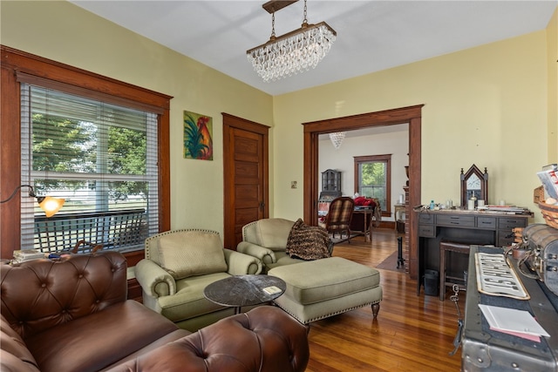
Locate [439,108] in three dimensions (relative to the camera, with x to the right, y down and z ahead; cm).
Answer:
(213, -103, 369)

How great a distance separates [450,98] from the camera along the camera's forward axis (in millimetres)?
3613

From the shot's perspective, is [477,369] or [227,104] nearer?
[477,369]

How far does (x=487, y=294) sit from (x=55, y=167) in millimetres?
3227

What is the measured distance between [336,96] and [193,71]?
87.2 inches

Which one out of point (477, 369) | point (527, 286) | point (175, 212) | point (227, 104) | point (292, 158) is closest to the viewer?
point (477, 369)

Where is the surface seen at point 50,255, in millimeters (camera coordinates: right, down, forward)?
(-1779, 542, 2164)

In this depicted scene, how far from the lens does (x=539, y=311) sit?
2.55 feet

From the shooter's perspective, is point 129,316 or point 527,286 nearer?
point 527,286

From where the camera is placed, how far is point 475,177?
11.0ft

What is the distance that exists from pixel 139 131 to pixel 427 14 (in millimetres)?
3304

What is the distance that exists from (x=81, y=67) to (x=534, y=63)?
482 cm

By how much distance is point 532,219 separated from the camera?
3.12 meters

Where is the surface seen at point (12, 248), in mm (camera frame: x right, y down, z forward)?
(-2201, 519, 2301)

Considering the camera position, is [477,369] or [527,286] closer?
[477,369]

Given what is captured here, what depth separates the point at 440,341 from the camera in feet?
7.54

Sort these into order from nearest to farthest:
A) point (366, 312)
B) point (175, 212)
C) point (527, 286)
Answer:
1. point (527, 286)
2. point (366, 312)
3. point (175, 212)

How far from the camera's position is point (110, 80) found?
2.90 metres

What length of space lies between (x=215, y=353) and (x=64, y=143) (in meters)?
2.70

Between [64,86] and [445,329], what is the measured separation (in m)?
4.12

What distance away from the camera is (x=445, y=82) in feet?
12.0

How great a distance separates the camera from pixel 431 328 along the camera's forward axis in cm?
250

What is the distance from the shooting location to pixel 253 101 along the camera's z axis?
4.77 meters
